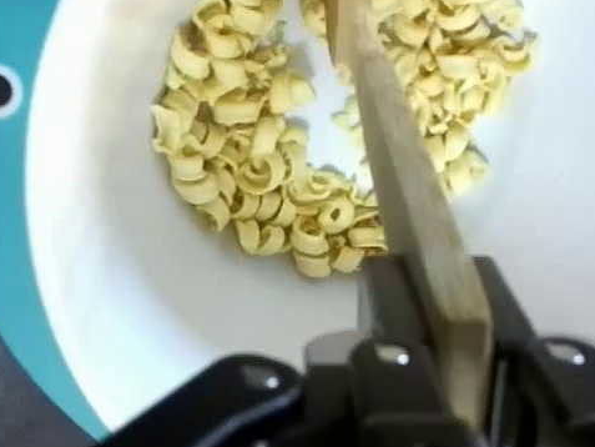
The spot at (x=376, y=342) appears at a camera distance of 13.4 centimetres.
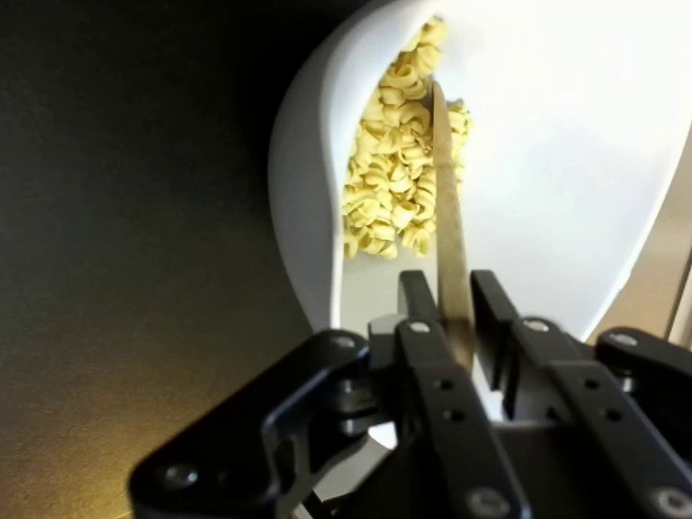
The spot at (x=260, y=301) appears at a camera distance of 39.5 centimetres.
